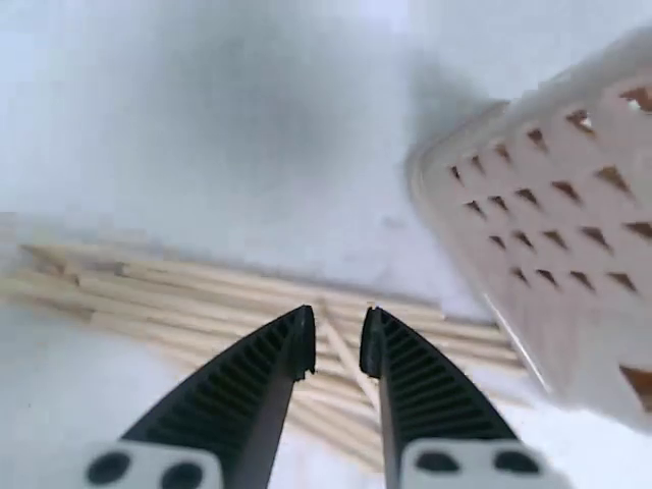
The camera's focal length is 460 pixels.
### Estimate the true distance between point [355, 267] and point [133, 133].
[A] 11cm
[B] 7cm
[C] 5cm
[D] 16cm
[A]

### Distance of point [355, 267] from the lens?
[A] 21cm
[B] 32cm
[A]

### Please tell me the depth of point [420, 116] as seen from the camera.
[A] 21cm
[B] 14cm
[A]

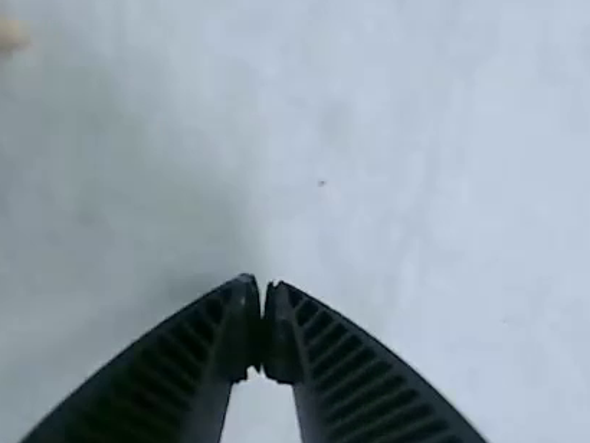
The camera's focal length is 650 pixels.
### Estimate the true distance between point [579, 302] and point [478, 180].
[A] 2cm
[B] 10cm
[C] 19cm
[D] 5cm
[D]

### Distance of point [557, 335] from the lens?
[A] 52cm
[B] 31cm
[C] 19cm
[C]

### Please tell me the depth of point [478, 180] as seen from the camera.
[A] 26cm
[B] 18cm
[B]

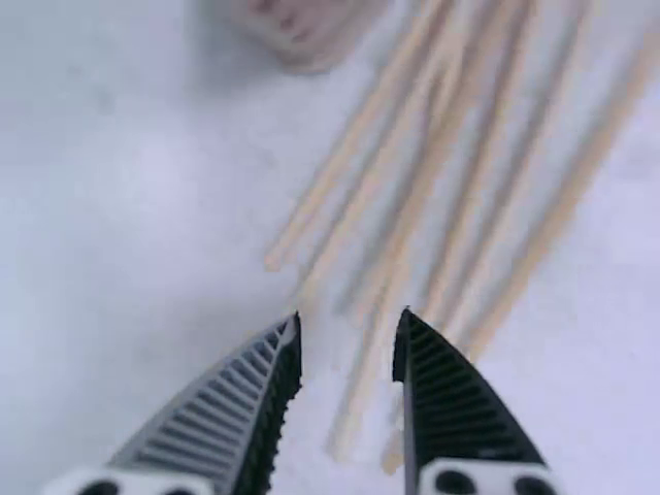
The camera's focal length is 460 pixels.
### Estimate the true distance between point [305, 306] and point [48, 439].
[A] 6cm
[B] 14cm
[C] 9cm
[B]

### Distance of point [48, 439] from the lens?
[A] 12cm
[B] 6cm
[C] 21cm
[C]

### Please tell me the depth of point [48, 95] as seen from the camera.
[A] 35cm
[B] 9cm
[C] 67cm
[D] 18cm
[D]

